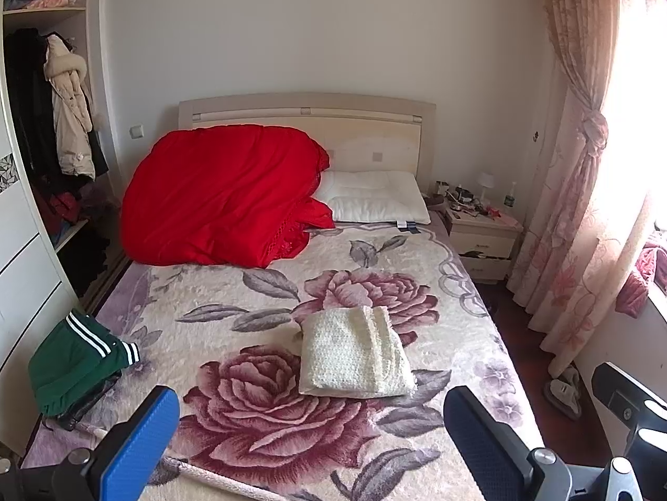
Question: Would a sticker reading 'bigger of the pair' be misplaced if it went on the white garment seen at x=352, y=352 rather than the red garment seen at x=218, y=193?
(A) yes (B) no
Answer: A

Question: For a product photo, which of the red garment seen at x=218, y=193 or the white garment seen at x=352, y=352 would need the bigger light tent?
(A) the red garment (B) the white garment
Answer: A

